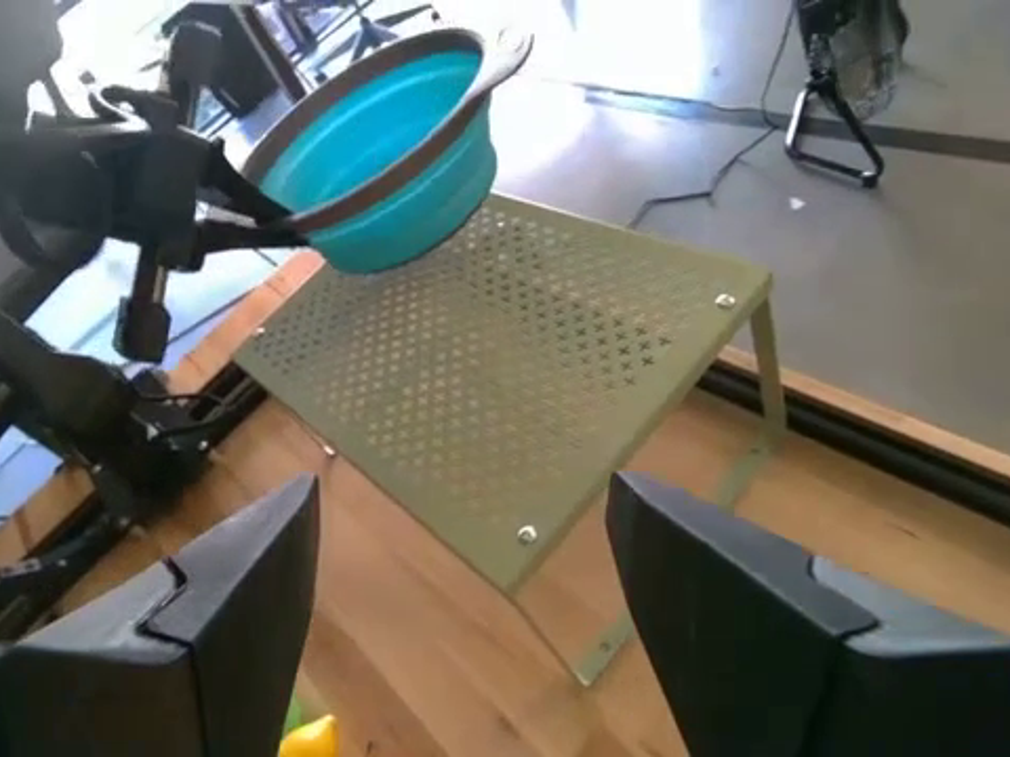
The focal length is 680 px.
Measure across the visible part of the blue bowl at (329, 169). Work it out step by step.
True size: about 17.5 cm
Opposite edges: (302, 235), (520, 36)
Size in pixels = sqrt((520 - 302)^2 + (235 - 36)^2) = 295 px
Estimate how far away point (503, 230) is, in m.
0.49
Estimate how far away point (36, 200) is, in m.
0.33
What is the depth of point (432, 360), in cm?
44.7
